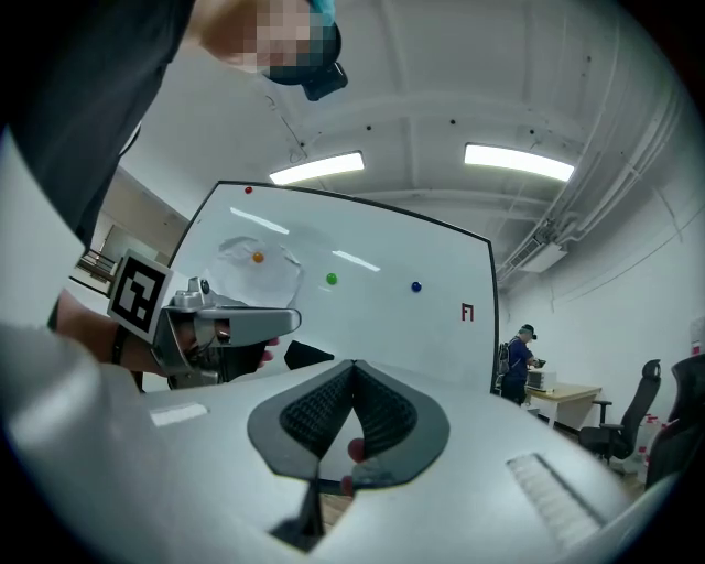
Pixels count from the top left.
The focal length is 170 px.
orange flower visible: No
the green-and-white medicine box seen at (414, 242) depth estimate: No green-and-white medicine box in this image
